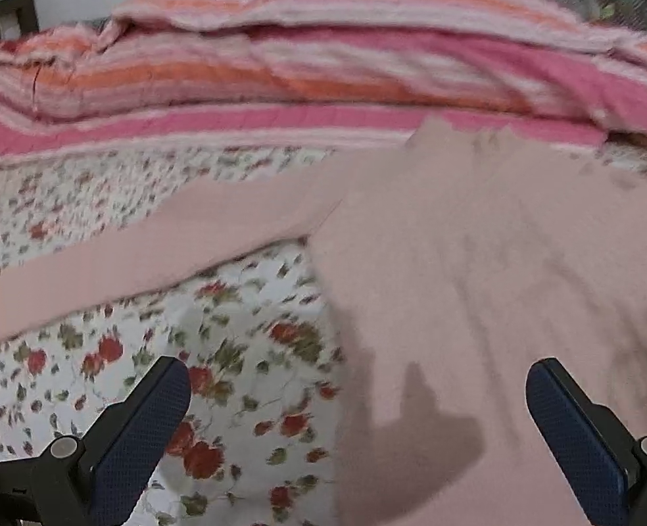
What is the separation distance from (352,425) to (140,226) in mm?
258

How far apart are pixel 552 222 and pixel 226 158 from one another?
36.7cm

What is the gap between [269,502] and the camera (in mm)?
179

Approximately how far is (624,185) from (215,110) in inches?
22.43

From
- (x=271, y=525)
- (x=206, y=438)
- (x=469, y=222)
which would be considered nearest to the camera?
(x=271, y=525)

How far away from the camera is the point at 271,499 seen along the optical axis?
0.180 metres

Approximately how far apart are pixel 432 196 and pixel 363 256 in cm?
11.6

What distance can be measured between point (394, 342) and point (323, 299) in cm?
5.8

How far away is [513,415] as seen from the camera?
0.633 feet

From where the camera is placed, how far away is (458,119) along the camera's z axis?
0.499 meters

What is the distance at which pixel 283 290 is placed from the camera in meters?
0.281

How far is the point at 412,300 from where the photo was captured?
10.35 inches

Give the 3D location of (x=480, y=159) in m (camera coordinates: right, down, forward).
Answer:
(0.179, -0.118, 0.426)

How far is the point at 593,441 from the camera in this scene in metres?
0.067

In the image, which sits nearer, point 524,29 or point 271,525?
point 271,525

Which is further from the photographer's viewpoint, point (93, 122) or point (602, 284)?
point (93, 122)

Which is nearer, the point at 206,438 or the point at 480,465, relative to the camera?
the point at 480,465

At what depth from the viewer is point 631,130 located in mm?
452

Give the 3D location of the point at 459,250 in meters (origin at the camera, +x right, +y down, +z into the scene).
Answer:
(0.106, -0.010, 0.302)

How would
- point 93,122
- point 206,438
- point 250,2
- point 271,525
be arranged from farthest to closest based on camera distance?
point 93,122, point 250,2, point 206,438, point 271,525

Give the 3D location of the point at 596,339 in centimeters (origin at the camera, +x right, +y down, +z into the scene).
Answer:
(17.4, 5.2, 21.4)

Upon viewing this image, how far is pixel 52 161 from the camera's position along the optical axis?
0.514 meters

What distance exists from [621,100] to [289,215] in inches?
19.60
